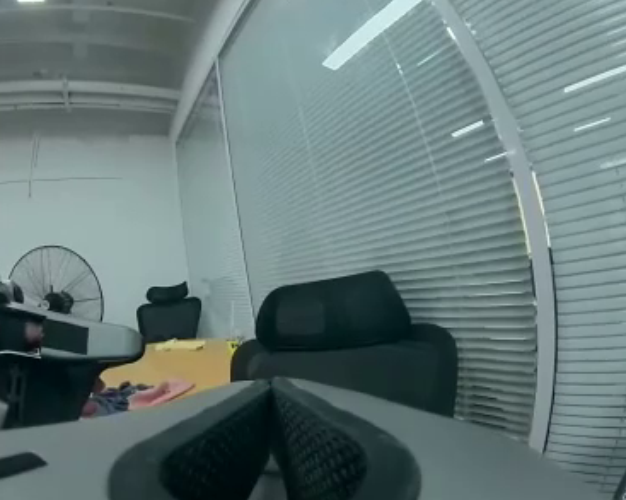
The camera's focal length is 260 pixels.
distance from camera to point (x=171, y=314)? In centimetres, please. 163.7 centimetres
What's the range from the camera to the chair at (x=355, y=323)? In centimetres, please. 56.8 centimetres
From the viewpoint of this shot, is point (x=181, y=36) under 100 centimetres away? no
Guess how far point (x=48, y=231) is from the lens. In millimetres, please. 1442 millimetres
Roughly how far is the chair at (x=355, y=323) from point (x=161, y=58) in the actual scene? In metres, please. 2.796 metres
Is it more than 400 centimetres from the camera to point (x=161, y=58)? no
